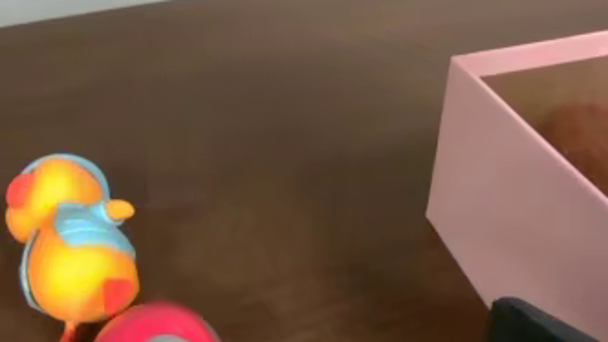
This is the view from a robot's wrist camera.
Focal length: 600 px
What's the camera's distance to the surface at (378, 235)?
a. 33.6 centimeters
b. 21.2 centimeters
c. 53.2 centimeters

a.

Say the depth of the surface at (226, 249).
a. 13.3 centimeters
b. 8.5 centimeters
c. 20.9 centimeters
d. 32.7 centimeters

d.

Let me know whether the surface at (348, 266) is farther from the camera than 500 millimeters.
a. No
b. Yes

a.

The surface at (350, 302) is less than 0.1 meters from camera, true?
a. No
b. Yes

a.

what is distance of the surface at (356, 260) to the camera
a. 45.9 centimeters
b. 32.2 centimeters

b.

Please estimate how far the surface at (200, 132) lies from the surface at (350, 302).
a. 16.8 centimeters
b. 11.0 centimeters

a.

